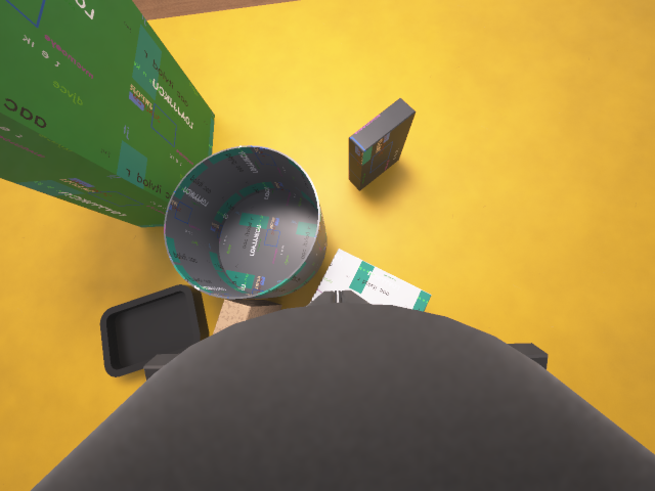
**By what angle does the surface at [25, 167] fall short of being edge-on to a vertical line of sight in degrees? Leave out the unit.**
0

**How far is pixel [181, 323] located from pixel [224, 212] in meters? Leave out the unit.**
0.132

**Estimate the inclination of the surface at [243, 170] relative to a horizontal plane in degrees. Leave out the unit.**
89

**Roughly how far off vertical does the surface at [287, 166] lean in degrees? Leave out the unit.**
1

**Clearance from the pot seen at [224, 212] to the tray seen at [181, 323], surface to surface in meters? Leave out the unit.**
0.036

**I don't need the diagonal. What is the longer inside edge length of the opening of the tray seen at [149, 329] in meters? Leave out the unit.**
0.092

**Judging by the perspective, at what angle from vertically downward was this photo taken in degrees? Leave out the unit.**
13

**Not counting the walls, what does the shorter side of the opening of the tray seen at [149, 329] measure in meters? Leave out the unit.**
0.059

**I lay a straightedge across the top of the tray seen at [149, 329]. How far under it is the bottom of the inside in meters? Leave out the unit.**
0.010

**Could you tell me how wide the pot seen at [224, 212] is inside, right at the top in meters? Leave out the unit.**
0.129

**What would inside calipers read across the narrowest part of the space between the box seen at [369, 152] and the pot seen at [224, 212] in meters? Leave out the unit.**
0.052

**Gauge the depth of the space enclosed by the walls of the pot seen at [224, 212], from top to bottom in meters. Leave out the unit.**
0.085

